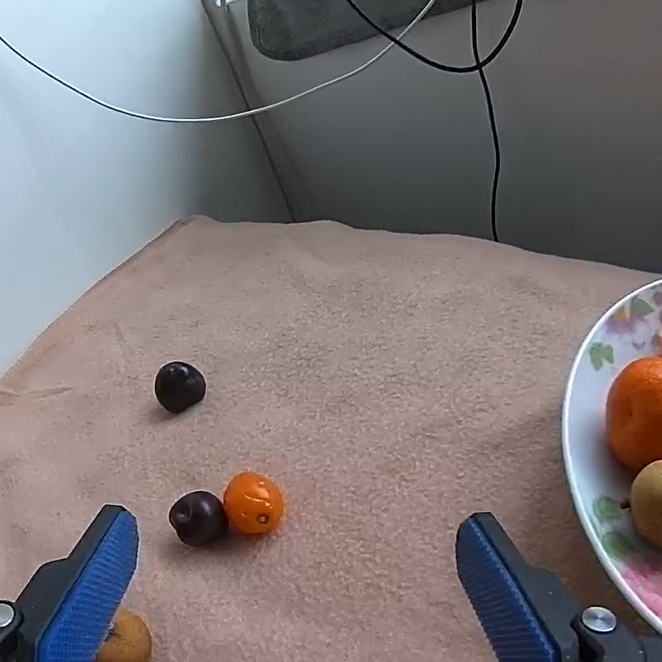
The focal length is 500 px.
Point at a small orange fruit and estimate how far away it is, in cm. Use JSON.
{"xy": [651, 404], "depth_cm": 12.5}
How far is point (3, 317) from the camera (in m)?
0.354
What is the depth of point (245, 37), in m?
0.421
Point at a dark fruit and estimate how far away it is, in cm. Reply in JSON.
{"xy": [197, 514], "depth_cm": 19.8}
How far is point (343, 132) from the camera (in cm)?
44.7
